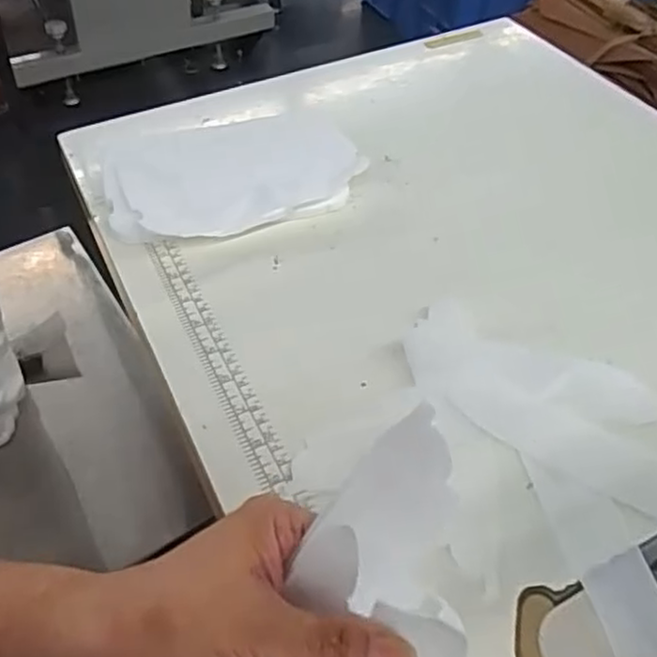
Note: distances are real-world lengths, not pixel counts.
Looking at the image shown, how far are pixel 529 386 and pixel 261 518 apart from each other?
0.699 feet

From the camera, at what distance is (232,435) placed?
431 millimetres

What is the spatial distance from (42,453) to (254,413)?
0.380m

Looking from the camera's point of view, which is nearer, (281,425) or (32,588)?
(32,588)

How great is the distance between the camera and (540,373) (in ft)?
1.520

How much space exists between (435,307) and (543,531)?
0.158 metres

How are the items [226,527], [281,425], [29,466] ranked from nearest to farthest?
[226,527] < [281,425] < [29,466]

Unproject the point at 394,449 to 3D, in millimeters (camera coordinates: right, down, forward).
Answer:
(24, 44, 281)

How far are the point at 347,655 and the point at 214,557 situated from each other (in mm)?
63

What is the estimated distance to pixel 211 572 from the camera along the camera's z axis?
0.295 metres

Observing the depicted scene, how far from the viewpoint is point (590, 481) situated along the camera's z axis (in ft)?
1.393

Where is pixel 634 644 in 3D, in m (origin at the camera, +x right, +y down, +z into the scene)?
(0.144, 0.146, 0.374)

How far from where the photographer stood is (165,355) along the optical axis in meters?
0.461

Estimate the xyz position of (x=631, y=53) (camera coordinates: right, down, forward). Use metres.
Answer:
(0.433, -0.400, 0.984)

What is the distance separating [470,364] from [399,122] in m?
0.260

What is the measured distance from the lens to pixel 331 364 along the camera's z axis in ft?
1.527

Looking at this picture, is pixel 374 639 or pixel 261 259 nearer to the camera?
pixel 374 639

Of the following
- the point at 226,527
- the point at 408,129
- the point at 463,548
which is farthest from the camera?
the point at 408,129

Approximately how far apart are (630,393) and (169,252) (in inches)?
12.93

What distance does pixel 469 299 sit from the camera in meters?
0.504

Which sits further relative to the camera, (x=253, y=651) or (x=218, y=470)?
(x=218, y=470)

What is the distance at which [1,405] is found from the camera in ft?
2.124

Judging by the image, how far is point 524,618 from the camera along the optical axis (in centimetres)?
37.8
